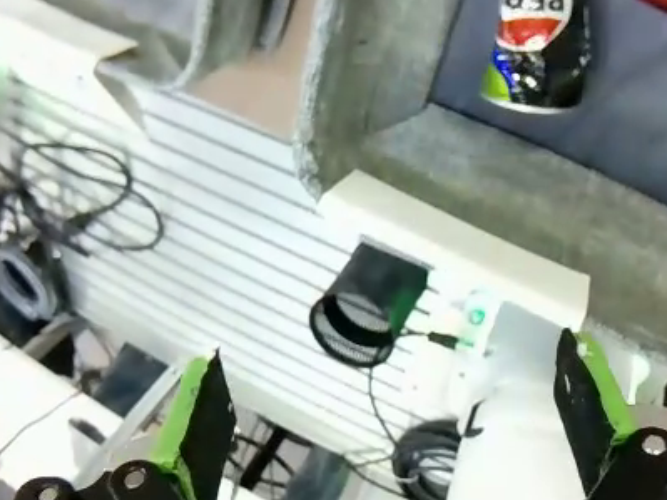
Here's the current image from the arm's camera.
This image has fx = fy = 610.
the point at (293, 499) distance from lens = 0.768m
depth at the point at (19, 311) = 0.859m
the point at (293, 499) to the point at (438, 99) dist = 0.616m
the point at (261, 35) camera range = 0.349m
